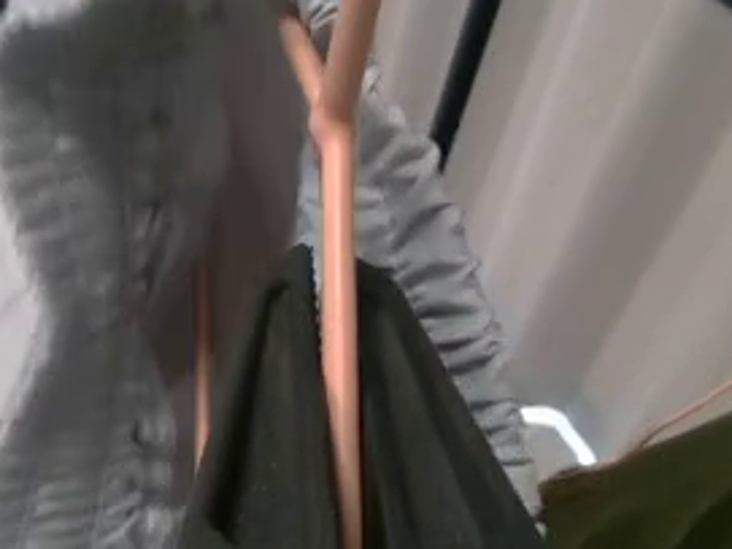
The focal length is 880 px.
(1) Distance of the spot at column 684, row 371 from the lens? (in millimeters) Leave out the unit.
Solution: 1456
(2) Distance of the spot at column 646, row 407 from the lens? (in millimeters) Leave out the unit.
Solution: 1539
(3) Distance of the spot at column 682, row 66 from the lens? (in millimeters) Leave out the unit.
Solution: 1311
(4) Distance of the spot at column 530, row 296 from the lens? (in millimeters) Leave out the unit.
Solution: 1676
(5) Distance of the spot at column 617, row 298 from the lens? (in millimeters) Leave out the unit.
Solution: 1565
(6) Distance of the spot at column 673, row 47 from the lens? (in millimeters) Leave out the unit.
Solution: 1305
